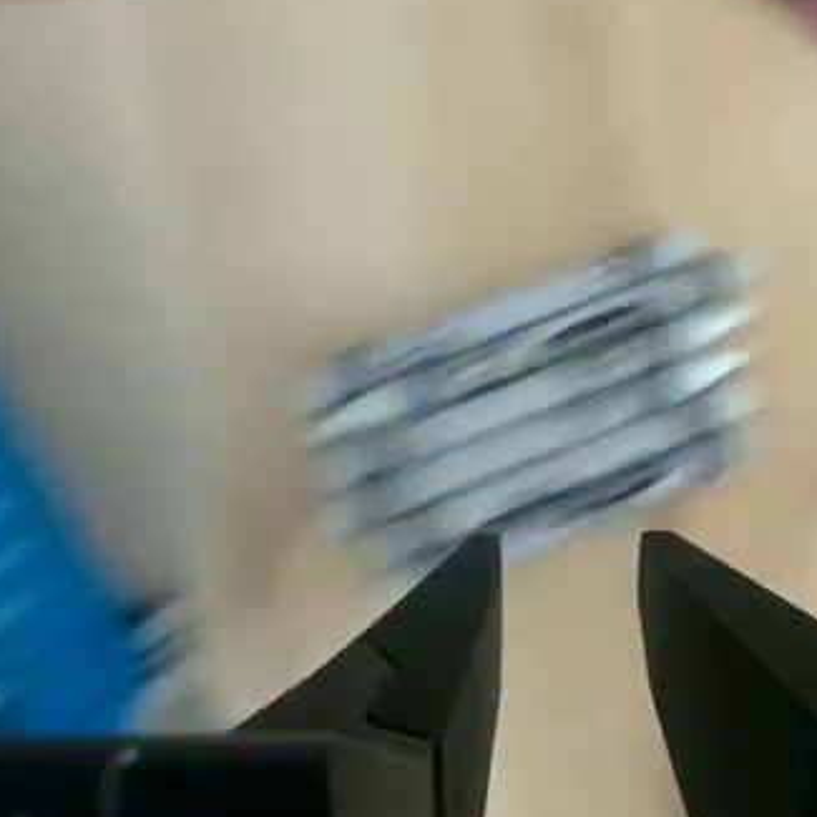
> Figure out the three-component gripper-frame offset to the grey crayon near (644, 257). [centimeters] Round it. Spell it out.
two centimetres to the right / three centimetres up / seven centimetres forward
